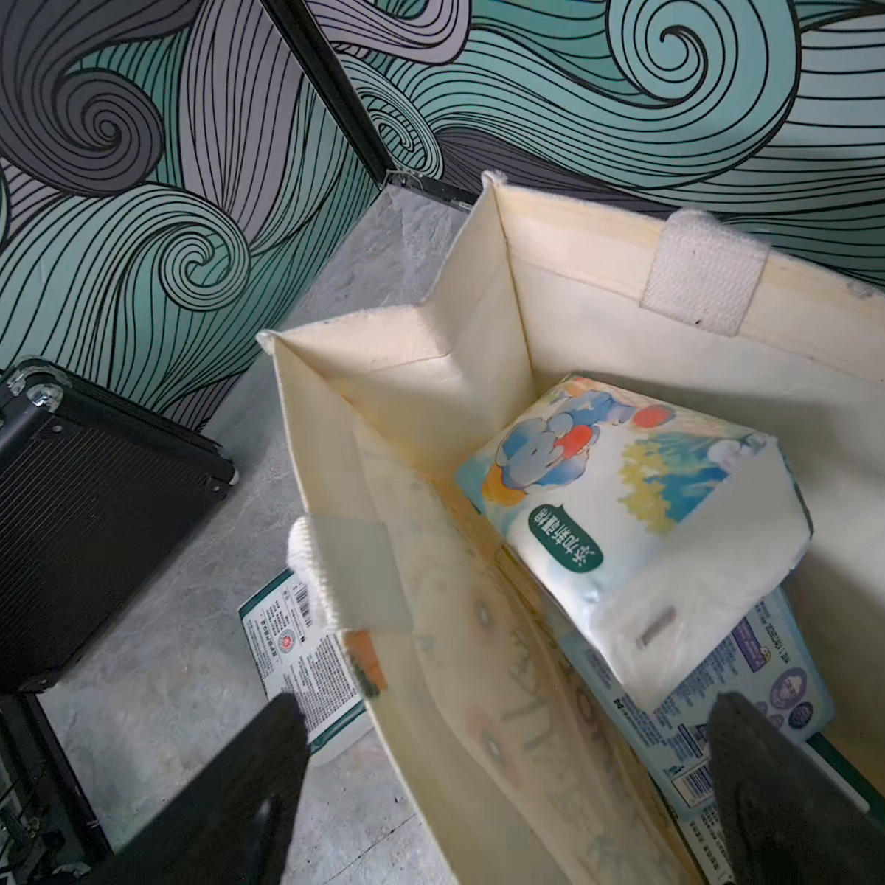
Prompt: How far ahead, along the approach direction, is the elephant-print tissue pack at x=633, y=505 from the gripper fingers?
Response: approximately 86 millimeters

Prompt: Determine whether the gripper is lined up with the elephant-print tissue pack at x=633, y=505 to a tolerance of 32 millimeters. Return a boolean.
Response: false

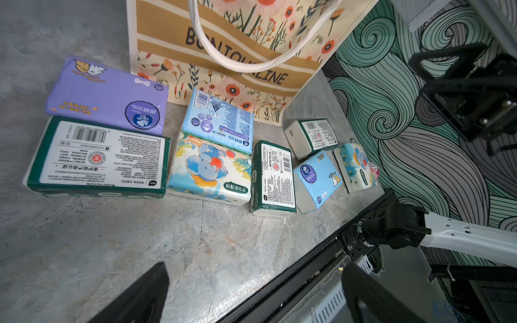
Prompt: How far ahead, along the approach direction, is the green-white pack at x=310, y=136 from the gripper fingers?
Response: approximately 387 millimeters

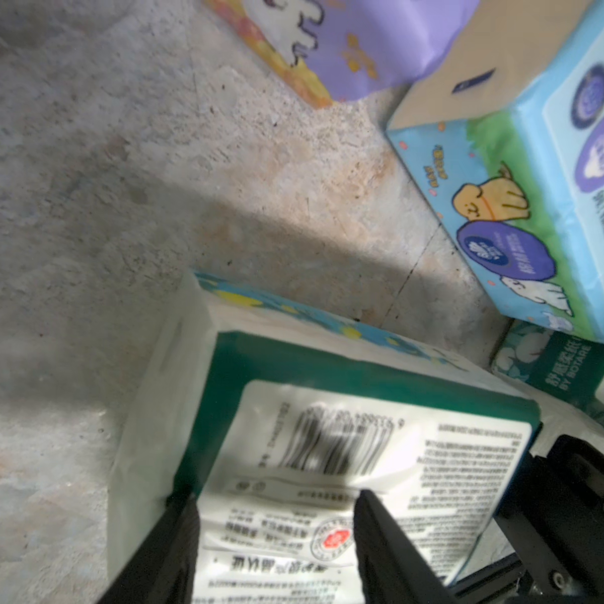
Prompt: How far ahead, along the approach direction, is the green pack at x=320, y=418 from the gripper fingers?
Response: approximately 6 millimeters

